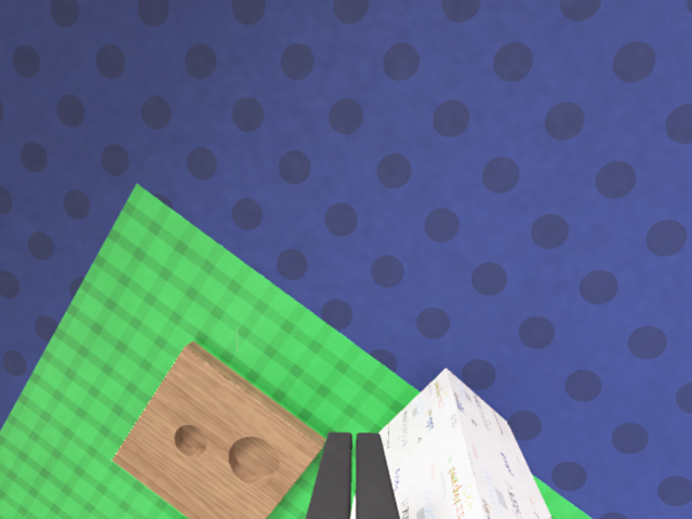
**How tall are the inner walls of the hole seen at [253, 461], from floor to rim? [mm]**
about 8 millimetres

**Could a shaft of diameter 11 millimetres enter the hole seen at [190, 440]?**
yes

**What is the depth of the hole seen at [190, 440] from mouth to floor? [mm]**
about 8 millimetres

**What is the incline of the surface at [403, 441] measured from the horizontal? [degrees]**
about 90°

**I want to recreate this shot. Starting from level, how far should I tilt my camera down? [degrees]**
about 78°

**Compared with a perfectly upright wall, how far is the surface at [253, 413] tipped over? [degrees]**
about 90°

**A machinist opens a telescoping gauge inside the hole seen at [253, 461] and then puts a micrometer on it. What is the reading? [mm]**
about 33 millimetres

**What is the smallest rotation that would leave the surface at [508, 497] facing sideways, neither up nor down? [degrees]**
about 0°

